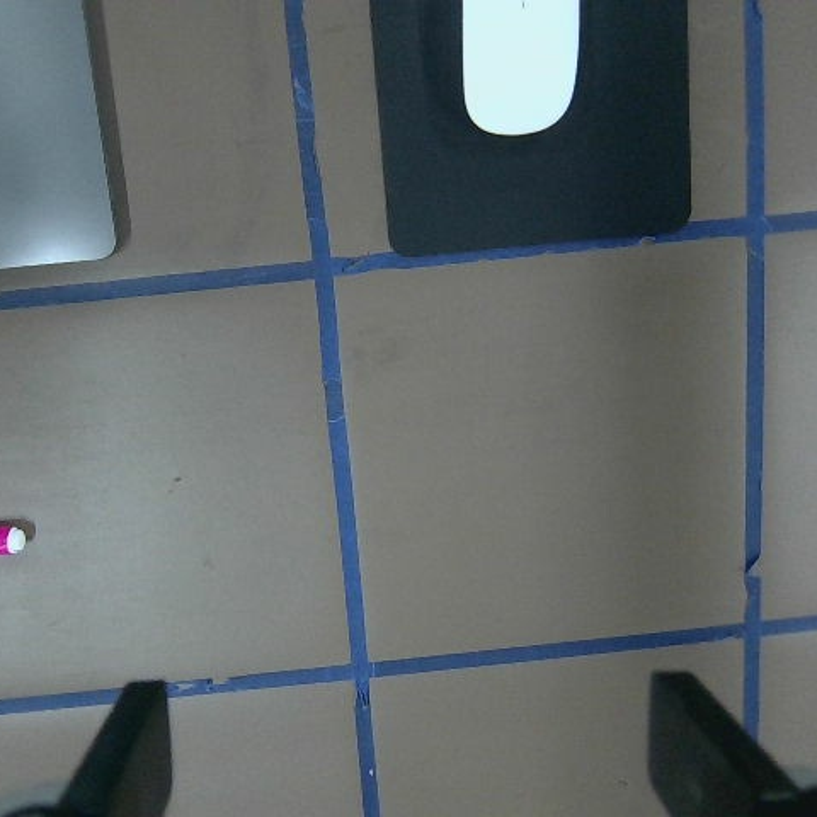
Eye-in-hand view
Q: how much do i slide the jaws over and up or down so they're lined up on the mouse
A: Right: 76mm; up: 202mm
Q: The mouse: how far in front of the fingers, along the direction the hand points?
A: 265mm
